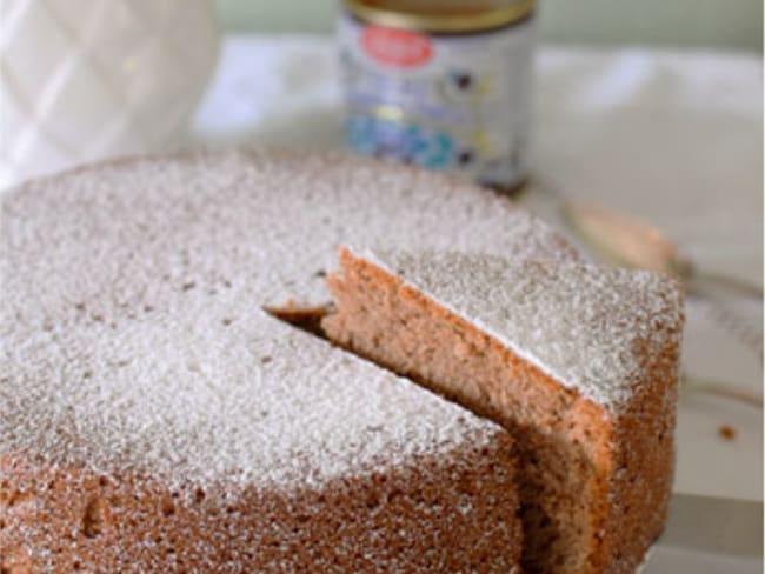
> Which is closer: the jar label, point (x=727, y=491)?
Point (x=727, y=491).
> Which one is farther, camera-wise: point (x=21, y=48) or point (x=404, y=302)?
Point (x=21, y=48).
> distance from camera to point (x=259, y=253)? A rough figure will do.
Approximately 70 cm.
